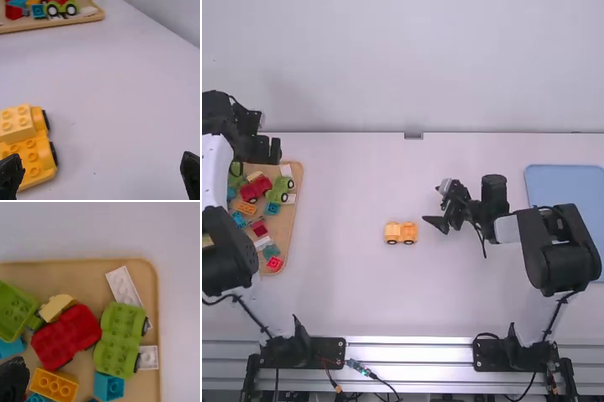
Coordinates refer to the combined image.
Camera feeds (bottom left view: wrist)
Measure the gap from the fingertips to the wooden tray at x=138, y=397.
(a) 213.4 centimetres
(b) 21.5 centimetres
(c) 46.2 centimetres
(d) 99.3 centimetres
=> (b)
